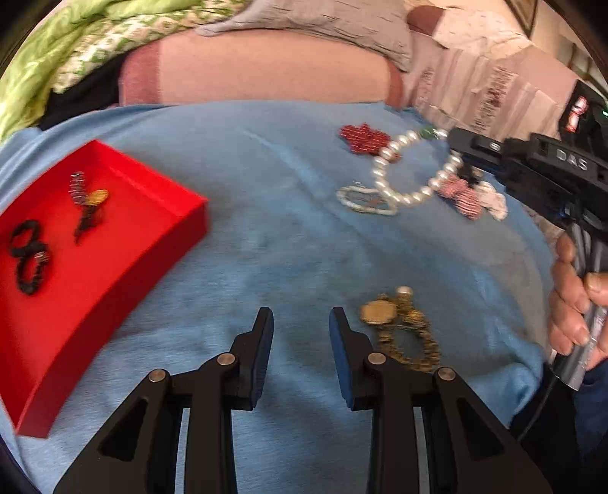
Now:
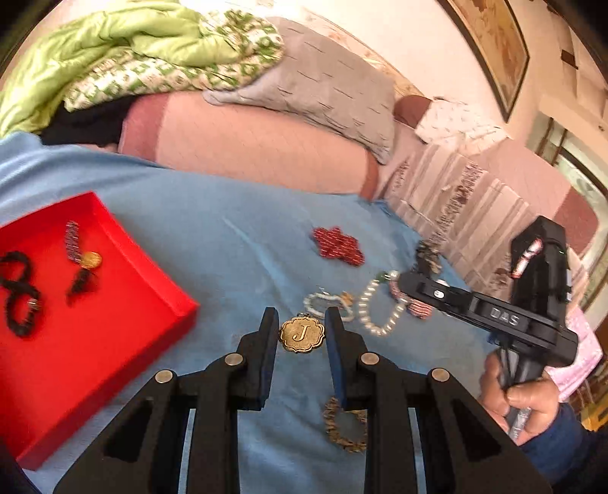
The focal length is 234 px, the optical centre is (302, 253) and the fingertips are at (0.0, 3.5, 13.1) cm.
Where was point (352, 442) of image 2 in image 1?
[409, 359]
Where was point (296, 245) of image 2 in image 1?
[324, 145]
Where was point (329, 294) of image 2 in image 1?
[366, 187]
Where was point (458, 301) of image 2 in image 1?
[518, 149]
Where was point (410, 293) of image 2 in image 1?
[463, 154]
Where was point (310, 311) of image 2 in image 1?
[345, 204]
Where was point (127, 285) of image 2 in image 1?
[134, 208]
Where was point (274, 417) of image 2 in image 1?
[309, 329]
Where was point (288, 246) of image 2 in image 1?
[315, 147]
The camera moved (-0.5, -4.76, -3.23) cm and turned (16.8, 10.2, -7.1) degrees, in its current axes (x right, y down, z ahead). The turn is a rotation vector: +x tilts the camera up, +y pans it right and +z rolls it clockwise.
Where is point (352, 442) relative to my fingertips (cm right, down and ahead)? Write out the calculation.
Same point in image 1: (409, 359)
Lens distortion: too large to triangulate
Estimated depth ~ 15.5 cm
Right of the camera ~ 4.5 cm
Down from the camera ~ 16.8 cm
From the fingertips = (right, down, depth) - fingertips = (4.5, 16.8, 15.5) - (0.0, 3.5, 13.1) = (4.5, 13.3, 2.4) cm
Between the fingers? no
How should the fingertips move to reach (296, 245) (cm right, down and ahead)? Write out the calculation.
Same point in image 1: (324, 145)
Lens distortion: too large to triangulate
Estimated depth ~ 39.0 cm
Right of the camera = (x - centre x) * depth / focal length = (296 - 302) * 39.0 / 234 = -1.0 cm
Down from the camera = (y - centre y) * depth / focal length = (245 - 253) * 39.0 / 234 = -1.3 cm
From the fingertips = (right, down, depth) - fingertips = (-1.0, -1.3, 39.0) - (0.0, 3.5, 13.1) = (-1.0, -4.8, 25.9) cm
Between the fingers? no
